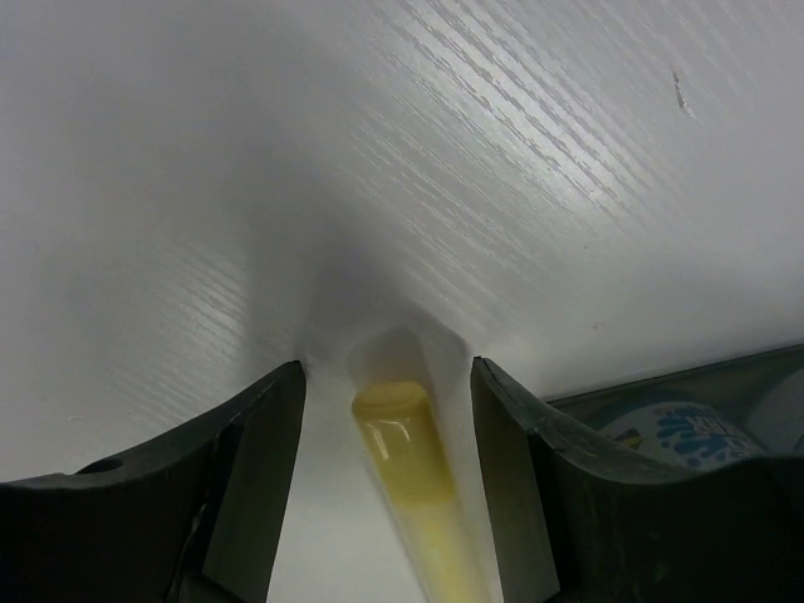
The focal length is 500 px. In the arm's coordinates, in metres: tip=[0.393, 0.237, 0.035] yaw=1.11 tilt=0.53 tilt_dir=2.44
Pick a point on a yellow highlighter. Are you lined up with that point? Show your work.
Yellow highlighter: pixel (392, 413)
Spot straight below the gripper: (385, 364)
Offset right in the image ≈ 0.001 m
Offset up in the image ≈ -0.013 m
Image right, in the arm's axes = (cos(yaw), sin(yaw)) = (cos(1.11), sin(1.11)) = (0.445, 0.896)
Image up, in the arm's axes = (-sin(yaw), cos(yaw)) = (-0.896, 0.445)
Move = offset right × image right + offset up × image up = 0.001 × (0.445, 0.896) + (-0.013) × (-0.896, 0.445) = (0.012, -0.005) m
New position = tip + move = (0.393, 0.237) + (0.012, -0.005) = (0.405, 0.232) m
Distance to move = √(0.012² + (-0.005)²) = 0.013 m
Lined up (within 0.02 m)? 0.013 < 0.02, so yes
